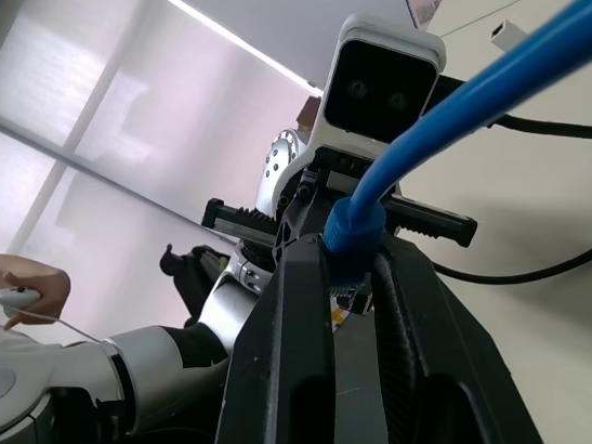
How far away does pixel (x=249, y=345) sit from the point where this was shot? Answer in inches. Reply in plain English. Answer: From the viewpoint of this photo, pixel (x=249, y=345) is 2.6 inches away.
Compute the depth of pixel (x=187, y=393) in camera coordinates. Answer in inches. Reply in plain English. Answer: The z-distance from the camera to pixel (x=187, y=393) is 11.5 inches.
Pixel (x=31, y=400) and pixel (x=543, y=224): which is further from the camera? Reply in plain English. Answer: When pixel (x=31, y=400) and pixel (x=543, y=224) are compared by camera distance, the farther is pixel (x=543, y=224).
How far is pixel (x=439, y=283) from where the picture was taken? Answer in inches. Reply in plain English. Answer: The camera sees pixel (x=439, y=283) at a depth of 2.9 inches.
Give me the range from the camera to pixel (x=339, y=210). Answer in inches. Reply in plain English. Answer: The range from the camera to pixel (x=339, y=210) is 3.5 inches.
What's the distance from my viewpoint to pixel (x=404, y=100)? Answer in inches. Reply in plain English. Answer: Pixel (x=404, y=100) has a depth from the camera of 6.7 inches.
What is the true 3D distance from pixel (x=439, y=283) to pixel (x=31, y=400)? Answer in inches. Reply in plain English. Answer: The distance from pixel (x=439, y=283) to pixel (x=31, y=400) is 9.4 inches.
